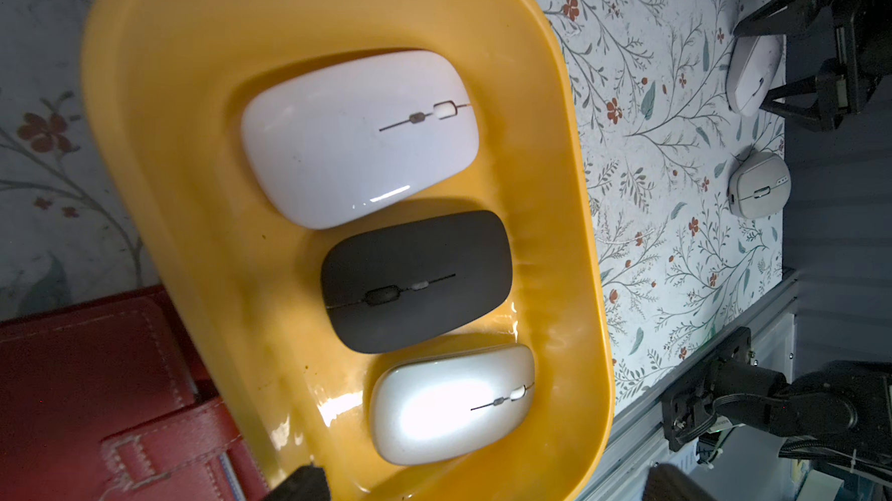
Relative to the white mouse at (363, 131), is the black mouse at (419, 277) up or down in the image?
Down.
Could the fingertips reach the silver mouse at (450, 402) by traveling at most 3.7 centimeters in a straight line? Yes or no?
No.
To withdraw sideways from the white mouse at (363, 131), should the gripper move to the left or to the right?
Right.
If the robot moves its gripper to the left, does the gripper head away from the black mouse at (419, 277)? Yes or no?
No.
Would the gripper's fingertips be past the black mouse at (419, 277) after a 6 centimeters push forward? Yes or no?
No.
